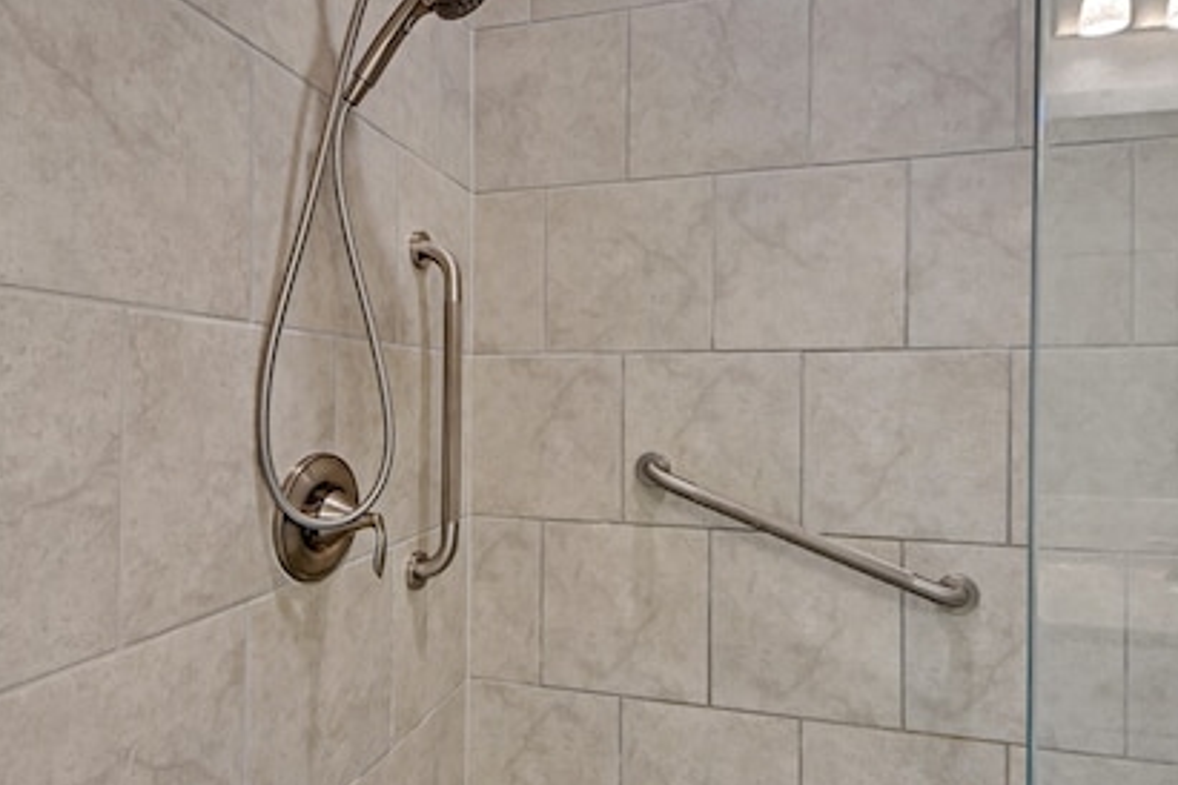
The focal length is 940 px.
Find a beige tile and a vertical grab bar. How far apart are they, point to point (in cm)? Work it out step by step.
Beige tile: at (81, 116), depth ≈ 88.9 cm
Vertical grab bar: at (451, 413), depth ≈ 149.0 cm
Gap across the image ≈ 38.5 cm
Depth gap = 149.0 - 88.9 = 60.1 cm
Distance = sqrt(gap across the image^2 + depth gap^2) = sqrt(38.5^2 + 60.1^2) = 71.4 cm
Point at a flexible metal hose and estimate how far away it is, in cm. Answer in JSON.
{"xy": [293, 265], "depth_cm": 111.3}
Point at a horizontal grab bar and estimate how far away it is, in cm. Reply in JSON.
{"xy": [809, 540], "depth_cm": 152.2}
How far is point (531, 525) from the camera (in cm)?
170.3
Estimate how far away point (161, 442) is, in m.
0.981
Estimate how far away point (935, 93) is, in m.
1.509
